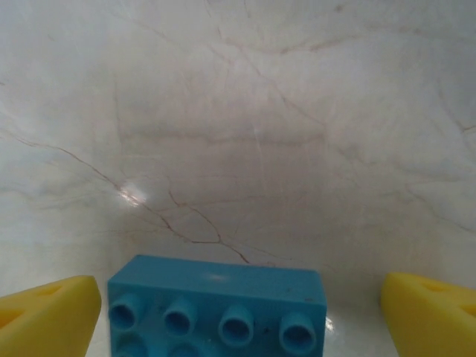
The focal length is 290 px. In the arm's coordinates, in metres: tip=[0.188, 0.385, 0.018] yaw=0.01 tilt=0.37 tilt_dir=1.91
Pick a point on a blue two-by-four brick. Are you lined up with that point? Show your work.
Blue two-by-four brick: at (216, 298)
Where the gripper would land: (239, 289)
Offset right in the picture ≈ -0.005 m
Offset up in the picture ≈ 0.003 m
Picture right, in the arm's axes = (cos(yaw), sin(yaw)) = (cos(0.01), sin(0.01)) = (1.000, 0.010)
Picture up, in the arm's axes = (-sin(yaw), cos(yaw)) = (-0.010, 1.000)
Move = offset right × picture right + offset up × picture up = -0.005 × (1.000, 0.010) + 0.003 × (-0.010, 1.000) = (-0.005, 0.003) m
New position = tip + move = (0.188, 0.385) + (-0.005, 0.003) = (0.183, 0.388) m
Length of the move = √((-0.005)² + 0.003²) = 0.006 m
Lined up (within 0.02 m)? 0.006 < 0.02, so yes
